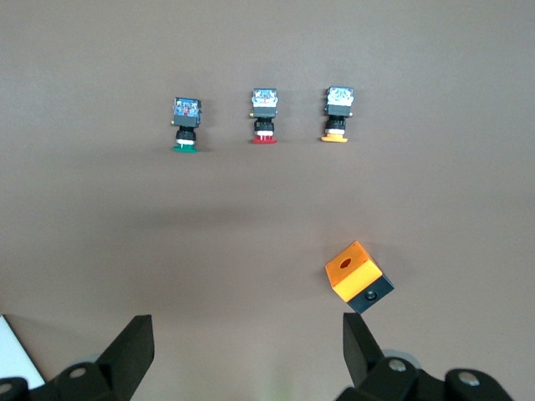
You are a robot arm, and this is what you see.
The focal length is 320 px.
Checking: how far is the green-capped button from my camera right now? 47.3 centimetres
Checking: how far is the orange box from my camera right now? 48.2 centimetres
What gripper opening do I need for the orange box? 7.4 centimetres
The orange box @ (357, 277) from the green-capped button @ (185, 126), distance? 33.9 centimetres
